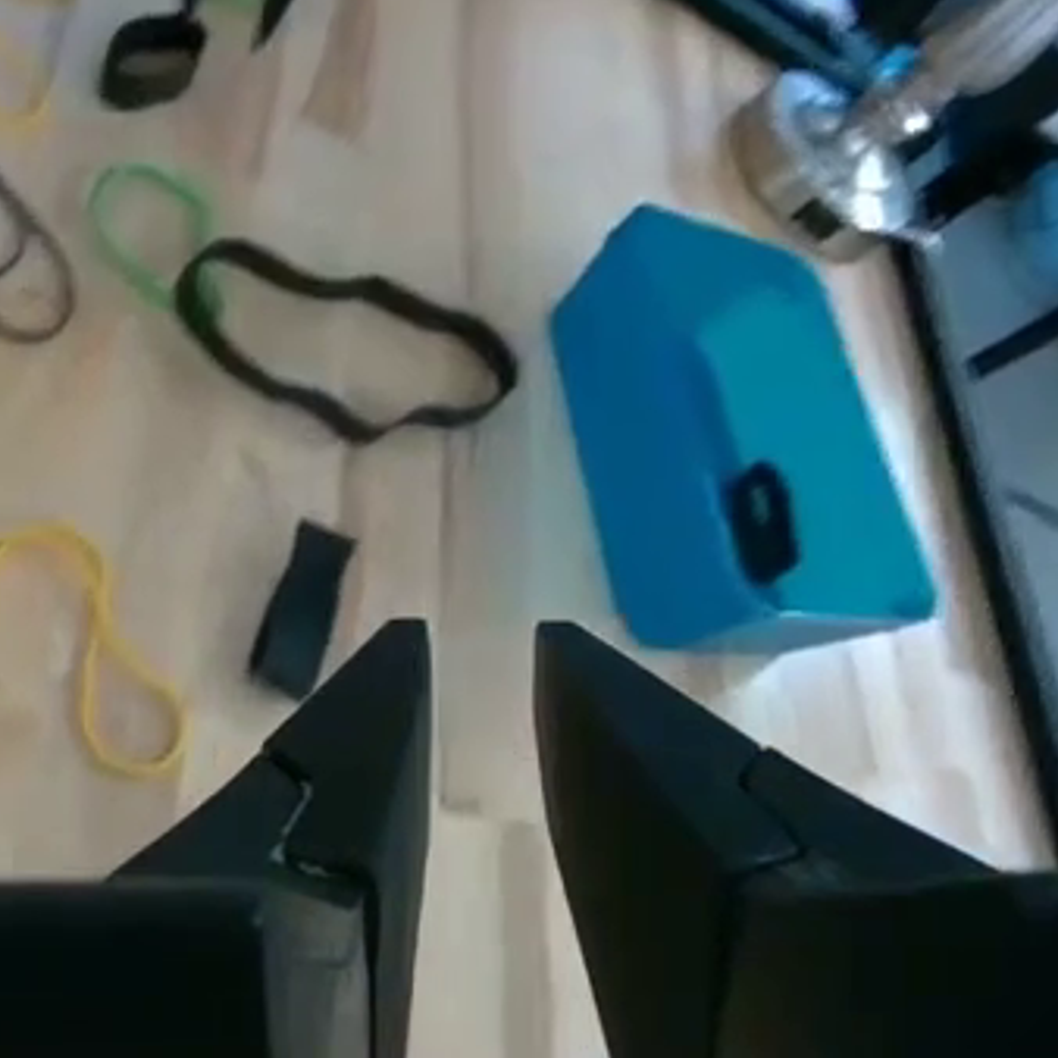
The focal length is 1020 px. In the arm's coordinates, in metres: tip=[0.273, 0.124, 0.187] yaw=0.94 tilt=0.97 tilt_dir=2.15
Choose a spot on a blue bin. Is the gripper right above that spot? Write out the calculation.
Blue bin: pixel (674, 386)
Spot straight below the gripper: (89, 916)
Gap right in the picture ~ 0.180 m
Gap up in the picture ~ 0.197 m
Picture right, in the arm's axes = (cos(yaw), sin(yaw)) = (cos(0.94), sin(0.94)) = (0.590, 0.808)
Picture up, in the arm's axes = (-sin(yaw), cos(yaw)) = (-0.808, 0.590)
Move = gap right * picture right + gap up * picture up = 0.180 * (0.590, 0.808) + 0.197 * (-0.808, 0.590) = (-0.053, 0.262) m
Target = tip + move = (0.273, 0.124) + (-0.053, 0.262) = (0.220, 0.386) m
Length of the move = sqrt((-0.053)**2 + 0.262**2) = 0.267 m
Lined up (within 0.02 m)? 0.267 >= 0.02, so no
